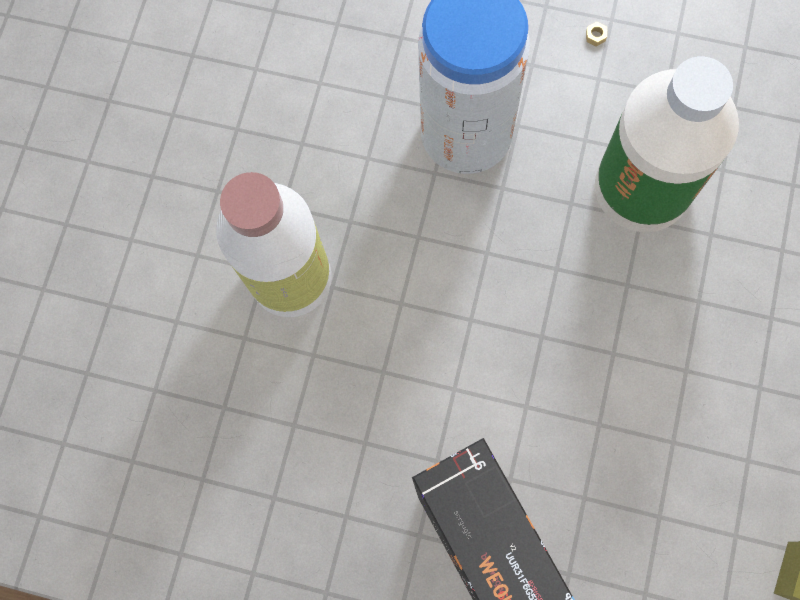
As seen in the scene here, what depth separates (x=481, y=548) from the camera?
40.0 centimetres

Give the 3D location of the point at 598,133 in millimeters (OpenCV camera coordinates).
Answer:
(130, -109, 636)

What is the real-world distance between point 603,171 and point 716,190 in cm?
8.4

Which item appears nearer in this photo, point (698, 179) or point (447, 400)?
point (698, 179)

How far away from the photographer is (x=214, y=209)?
24.88 inches

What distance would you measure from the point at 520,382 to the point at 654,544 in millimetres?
123

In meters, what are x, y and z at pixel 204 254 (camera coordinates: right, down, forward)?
(-0.126, -0.029, 0.625)

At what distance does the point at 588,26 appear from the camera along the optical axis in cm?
64.8

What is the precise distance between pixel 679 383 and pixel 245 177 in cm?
29.4

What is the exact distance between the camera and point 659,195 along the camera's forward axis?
55.5 cm

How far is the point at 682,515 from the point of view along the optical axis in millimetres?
574

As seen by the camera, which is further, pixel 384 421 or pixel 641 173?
pixel 384 421

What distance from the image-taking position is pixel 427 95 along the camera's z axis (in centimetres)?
54.8

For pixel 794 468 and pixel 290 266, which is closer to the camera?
pixel 290 266

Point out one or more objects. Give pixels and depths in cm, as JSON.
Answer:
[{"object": "jar", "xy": [471, 80], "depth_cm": 50.6}]

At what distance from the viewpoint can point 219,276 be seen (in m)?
0.621

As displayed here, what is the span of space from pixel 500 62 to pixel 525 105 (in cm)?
14.8

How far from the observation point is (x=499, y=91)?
1.704ft
